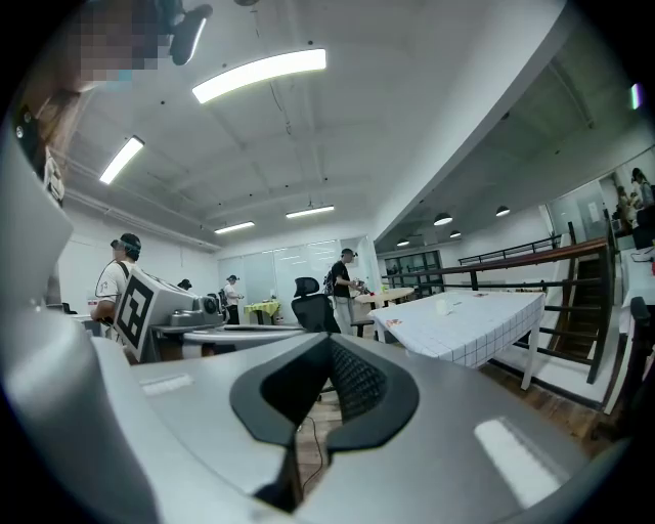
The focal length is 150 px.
How far does pixel <243, 223> lie from the point of view of this shot, in feet? Digits only. -> 11.9
What's the depth of pixel <372, 222> in this frame, in feet? Digits only. -> 15.5
Determine whether pixel <320, 134> or pixel <345, 208> is closer to the camera. -> pixel <320, 134>
depth check: pixel <271, 155> vs pixel <247, 258>, which is farther -> pixel <247, 258>
At what distance from the camera does pixel <296, 139> appear, in feet? Digits only. -> 8.1
